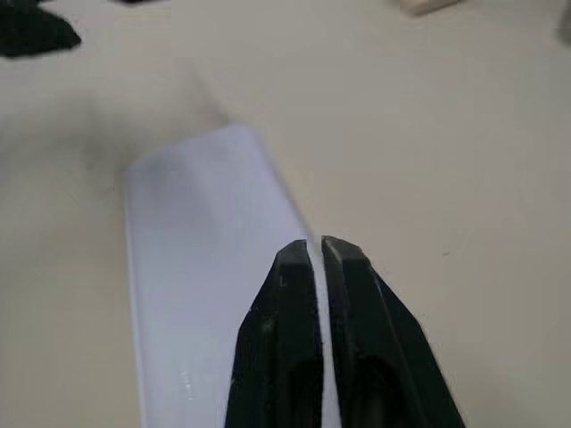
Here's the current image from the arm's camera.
Pixel 342,382 to pixel 419,366, how far (cm)? Tell me briefly.
Pixel 342,382 and pixel 419,366 sit about 1.5 centimeters from each other.
Pixel 266,311 to pixel 253,314, how far (cm)? Tell me briefly.
Pixel 266,311 and pixel 253,314 sit about 0.3 centimeters from each other.
Pixel 359,294 to pixel 393,325, how far (cm)? Tell me briefly.
Pixel 359,294 and pixel 393,325 sit about 0.8 centimeters from each other.
Tell me the distance between the camera and pixel 359,294. I need it in cm. Tell me briefly.
The image puts pixel 359,294 at a depth of 7.0 centimeters.
